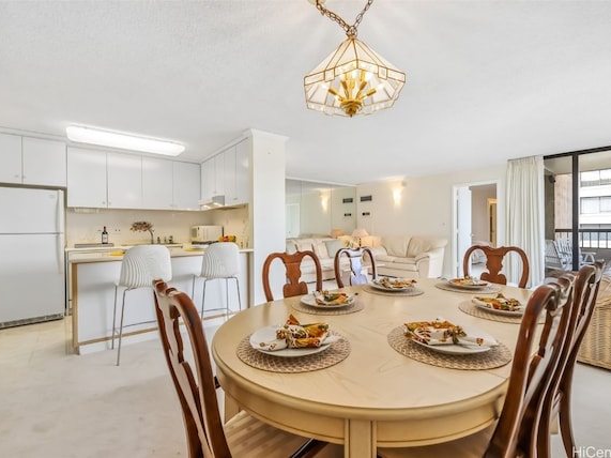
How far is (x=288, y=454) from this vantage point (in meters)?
0.92

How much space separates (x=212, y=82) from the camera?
2375 mm

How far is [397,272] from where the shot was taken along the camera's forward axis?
6247mm

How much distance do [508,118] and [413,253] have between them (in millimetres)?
3689

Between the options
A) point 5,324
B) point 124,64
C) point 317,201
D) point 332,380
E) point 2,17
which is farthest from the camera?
point 317,201

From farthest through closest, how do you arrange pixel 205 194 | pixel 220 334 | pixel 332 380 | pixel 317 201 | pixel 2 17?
pixel 317 201 → pixel 205 194 → pixel 2 17 → pixel 220 334 → pixel 332 380

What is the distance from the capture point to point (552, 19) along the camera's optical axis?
5.21ft

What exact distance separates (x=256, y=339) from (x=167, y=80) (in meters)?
2.22

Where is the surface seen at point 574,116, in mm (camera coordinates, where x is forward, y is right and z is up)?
(3000, 2773, 1162)

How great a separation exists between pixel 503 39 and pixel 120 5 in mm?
2132

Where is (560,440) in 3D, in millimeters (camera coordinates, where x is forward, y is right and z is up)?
(1521, 1331, -1103)

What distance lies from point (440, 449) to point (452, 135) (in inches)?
143

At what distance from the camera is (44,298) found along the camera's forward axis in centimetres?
365

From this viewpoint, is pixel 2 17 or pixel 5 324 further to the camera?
pixel 5 324

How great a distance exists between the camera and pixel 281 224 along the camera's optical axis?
11.9 feet

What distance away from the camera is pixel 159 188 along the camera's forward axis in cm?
477

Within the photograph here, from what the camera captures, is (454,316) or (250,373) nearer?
(250,373)

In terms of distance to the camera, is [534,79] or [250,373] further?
[534,79]

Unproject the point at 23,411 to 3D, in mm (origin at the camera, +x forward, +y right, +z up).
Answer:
(1891, -1693, -1098)

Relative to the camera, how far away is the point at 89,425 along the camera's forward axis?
5.74 ft

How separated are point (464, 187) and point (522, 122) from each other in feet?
10.5

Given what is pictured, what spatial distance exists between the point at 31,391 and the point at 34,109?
246 centimetres

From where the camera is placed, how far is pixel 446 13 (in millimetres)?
1555
